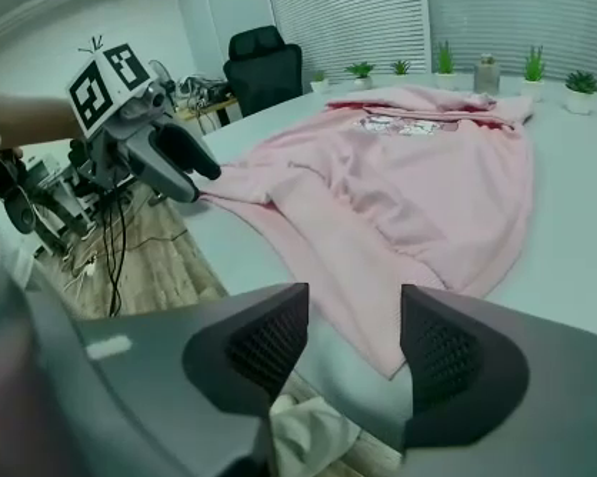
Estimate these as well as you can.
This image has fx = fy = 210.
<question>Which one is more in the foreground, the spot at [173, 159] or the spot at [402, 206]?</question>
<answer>The spot at [402, 206], by the look of it.</answer>
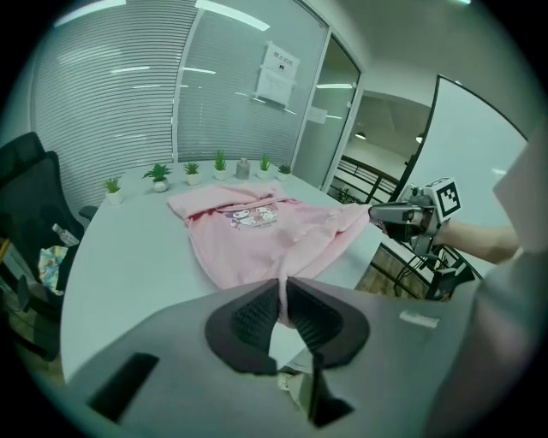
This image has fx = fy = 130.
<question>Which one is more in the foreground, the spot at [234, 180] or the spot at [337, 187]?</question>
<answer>The spot at [234, 180], by the look of it.</answer>
